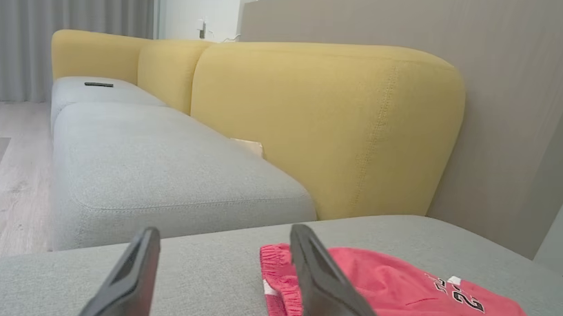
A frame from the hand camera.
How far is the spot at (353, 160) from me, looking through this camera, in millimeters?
802 millimetres
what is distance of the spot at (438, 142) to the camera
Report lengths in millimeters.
872 millimetres
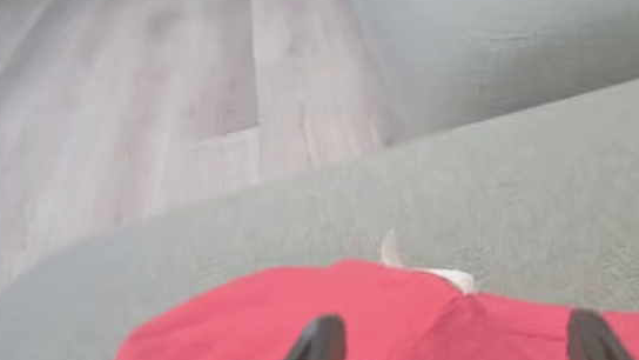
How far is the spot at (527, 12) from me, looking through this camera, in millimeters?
561 millimetres
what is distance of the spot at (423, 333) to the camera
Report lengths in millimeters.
162 millimetres
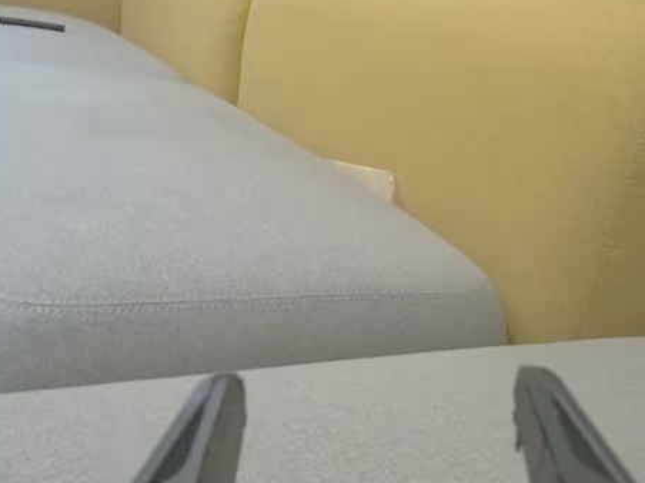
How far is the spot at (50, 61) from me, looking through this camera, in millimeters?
1441 millimetres
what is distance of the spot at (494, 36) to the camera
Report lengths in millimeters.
873 millimetres
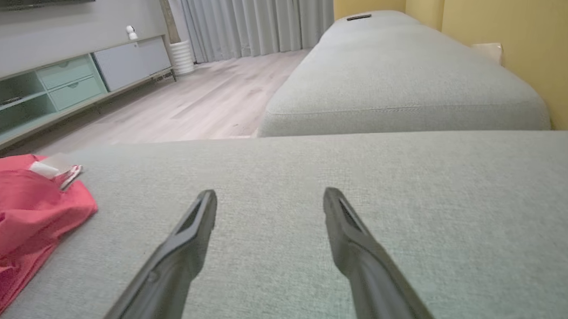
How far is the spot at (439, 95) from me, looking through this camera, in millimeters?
513 millimetres
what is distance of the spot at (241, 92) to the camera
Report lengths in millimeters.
2073 millimetres
